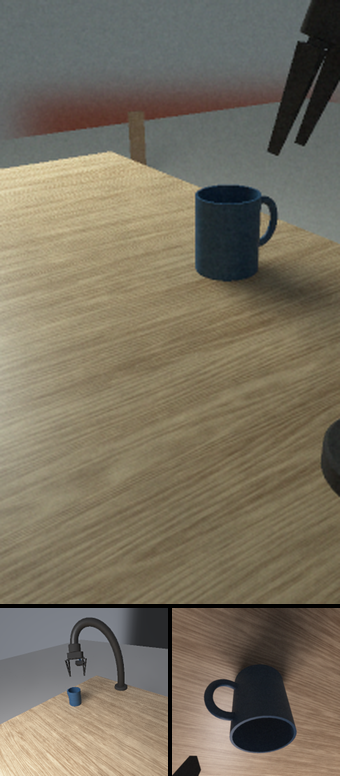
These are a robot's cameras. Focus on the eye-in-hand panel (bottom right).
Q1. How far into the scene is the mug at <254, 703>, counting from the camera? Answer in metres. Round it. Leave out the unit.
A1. 0.17

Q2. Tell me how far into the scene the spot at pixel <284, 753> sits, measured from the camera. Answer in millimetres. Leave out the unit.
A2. 417

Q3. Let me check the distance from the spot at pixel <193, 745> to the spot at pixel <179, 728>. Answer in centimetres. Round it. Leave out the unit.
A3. 7

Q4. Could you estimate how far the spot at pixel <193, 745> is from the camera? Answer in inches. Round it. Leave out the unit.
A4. 14

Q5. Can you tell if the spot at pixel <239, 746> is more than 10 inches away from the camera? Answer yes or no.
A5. no

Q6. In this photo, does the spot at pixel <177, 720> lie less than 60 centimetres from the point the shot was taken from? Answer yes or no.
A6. yes

